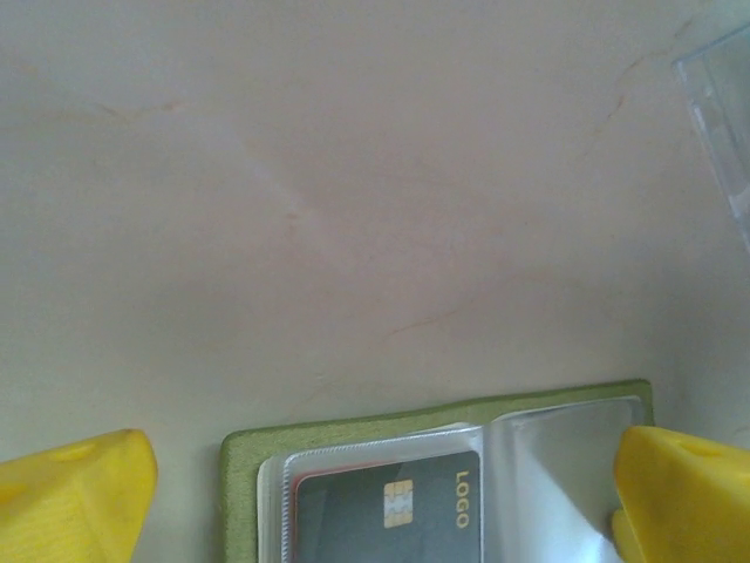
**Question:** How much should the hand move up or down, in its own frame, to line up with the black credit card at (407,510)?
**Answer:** Shift 37 mm down.

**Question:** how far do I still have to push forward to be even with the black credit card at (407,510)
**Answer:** 15 mm more.

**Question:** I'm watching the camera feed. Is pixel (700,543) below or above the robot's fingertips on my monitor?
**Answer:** In the camera image, pixel (700,543) is below the robot's fingertips.

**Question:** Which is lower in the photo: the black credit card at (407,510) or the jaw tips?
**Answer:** In the photo, the black credit card at (407,510) appears lower than the jaw tips.

